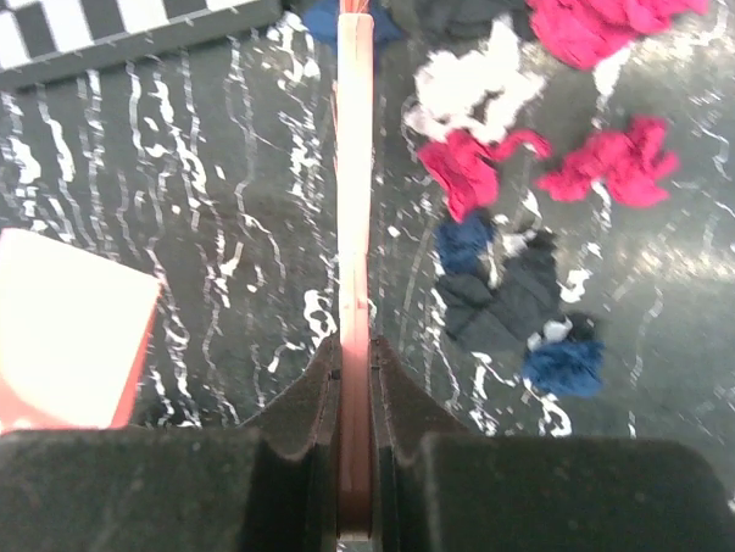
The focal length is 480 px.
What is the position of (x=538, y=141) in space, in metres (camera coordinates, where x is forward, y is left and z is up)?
(0.274, -0.097, 0.076)

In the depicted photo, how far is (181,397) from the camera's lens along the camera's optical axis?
48.1 centimetres

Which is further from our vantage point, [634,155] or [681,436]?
[681,436]

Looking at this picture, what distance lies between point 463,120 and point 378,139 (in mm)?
56

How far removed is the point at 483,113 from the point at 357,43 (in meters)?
0.168

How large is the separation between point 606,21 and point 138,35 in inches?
11.35

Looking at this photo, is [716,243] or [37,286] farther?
[37,286]

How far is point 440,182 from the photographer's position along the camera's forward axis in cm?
29.0

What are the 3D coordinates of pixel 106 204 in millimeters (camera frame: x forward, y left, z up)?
(420, 231, 64)

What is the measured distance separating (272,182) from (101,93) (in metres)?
0.165

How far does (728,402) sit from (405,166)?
0.804 ft

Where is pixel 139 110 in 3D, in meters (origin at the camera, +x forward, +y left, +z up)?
(0.370, 0.178, 0.129)

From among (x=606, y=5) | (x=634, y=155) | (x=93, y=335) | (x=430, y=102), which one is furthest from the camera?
(x=93, y=335)

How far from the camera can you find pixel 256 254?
37.9 centimetres

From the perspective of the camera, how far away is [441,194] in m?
0.307

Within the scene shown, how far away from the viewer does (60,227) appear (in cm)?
45.5

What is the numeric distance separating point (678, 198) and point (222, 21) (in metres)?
0.287

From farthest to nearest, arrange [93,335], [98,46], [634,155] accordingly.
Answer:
1. [98,46]
2. [93,335]
3. [634,155]

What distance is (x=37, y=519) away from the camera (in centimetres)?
3.0

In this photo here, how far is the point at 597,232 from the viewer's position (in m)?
0.281

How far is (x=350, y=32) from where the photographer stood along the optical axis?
132mm

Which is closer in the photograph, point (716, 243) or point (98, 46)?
point (716, 243)

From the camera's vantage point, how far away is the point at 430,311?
0.339 meters
